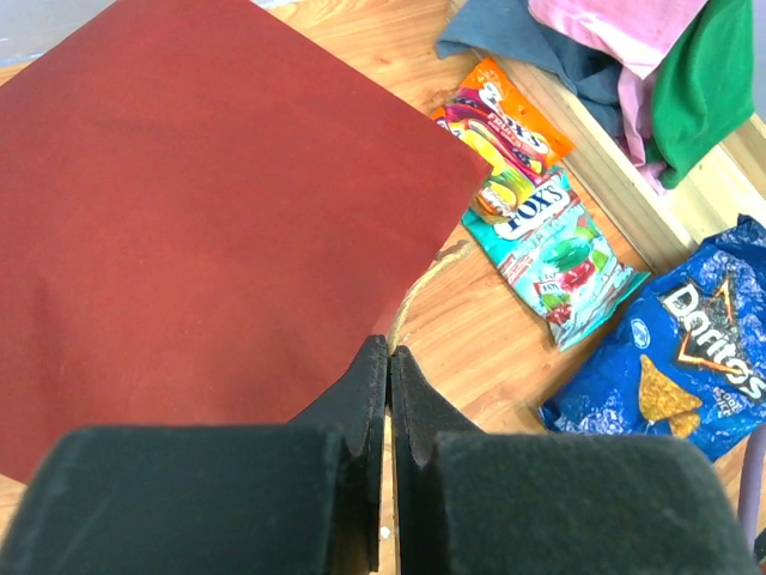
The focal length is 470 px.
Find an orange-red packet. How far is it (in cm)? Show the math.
Location: (487, 114)
Endpoints: (452, 102), (534, 188)
Apparent span = √((534 − 452)² + (188 − 102)²) = 119 px
Actual span ≈ 11.8 cm
Distance = focal length × actual span ÷ apparent span = 470 × 11.8 ÷ 119 = 46.6 cm
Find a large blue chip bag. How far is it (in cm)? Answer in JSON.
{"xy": [679, 370], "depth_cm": 45.9}
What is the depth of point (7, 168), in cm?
23.3
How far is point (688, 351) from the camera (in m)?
0.469
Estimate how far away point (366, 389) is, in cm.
9.9
